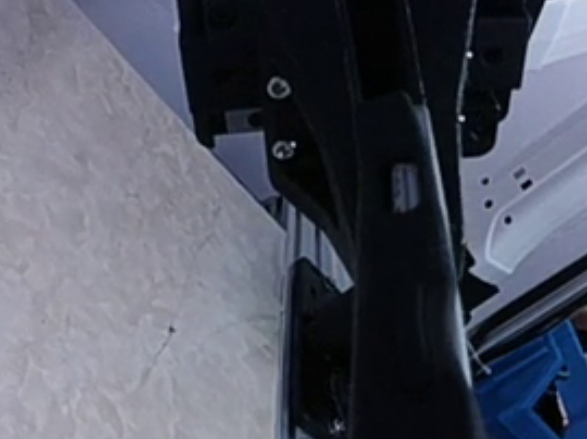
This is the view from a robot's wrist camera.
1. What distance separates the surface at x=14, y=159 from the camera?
16.8 in.
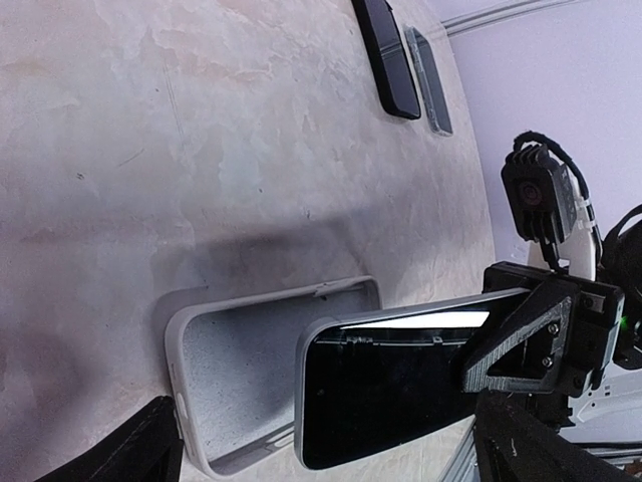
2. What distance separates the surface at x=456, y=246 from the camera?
16.8 in.
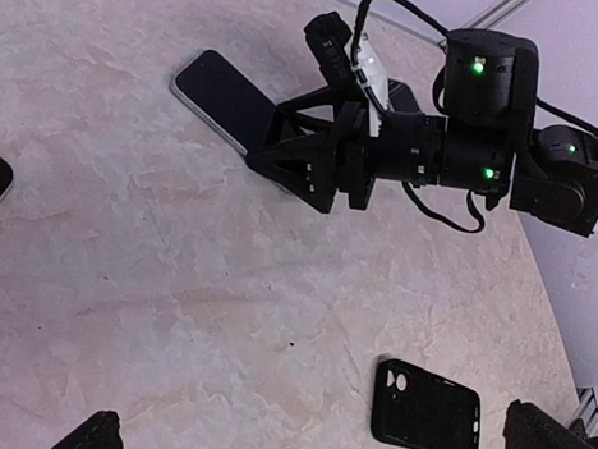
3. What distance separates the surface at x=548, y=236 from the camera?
29.2 in.
